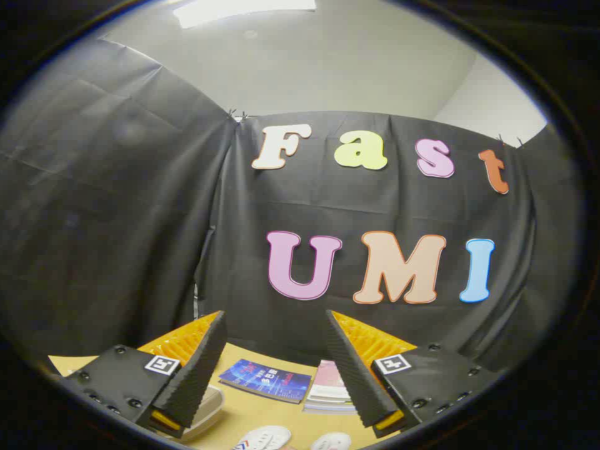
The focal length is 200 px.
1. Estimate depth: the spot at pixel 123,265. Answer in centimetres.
50.4 centimetres.
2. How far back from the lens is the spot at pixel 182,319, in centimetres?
75.2 centimetres.
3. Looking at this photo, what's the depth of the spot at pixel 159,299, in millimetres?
648 millimetres.
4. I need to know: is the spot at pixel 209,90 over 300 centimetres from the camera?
No.
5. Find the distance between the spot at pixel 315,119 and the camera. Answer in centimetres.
98.9 centimetres.
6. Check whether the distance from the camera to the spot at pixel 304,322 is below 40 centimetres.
No.
